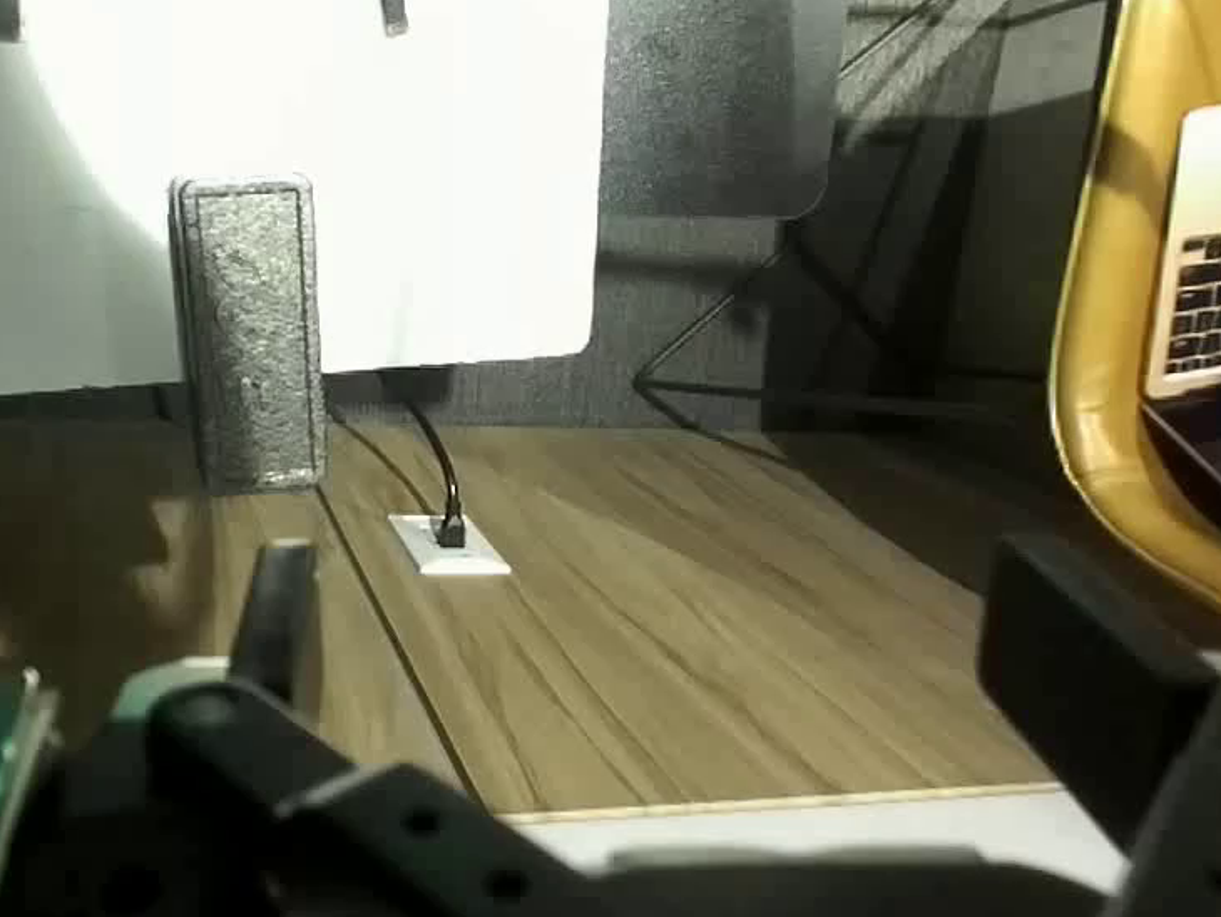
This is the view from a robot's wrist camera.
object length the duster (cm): 12.2
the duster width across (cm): 5.2
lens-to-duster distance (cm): 47.1
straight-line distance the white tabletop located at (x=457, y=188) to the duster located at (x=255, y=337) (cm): 10.1
